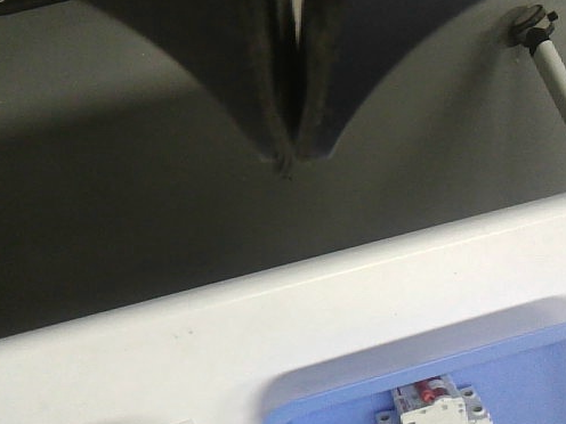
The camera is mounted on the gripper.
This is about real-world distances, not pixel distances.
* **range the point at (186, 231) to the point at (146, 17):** 115.0 cm
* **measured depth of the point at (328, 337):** 38.8 cm
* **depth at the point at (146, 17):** 7.0 cm
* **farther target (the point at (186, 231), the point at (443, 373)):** The point at (186, 231)
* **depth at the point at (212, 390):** 40.0 cm
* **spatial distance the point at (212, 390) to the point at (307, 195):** 82.2 cm
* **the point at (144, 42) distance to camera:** 107.8 cm
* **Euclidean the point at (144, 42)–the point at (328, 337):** 84.8 cm
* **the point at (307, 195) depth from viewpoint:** 119.8 cm
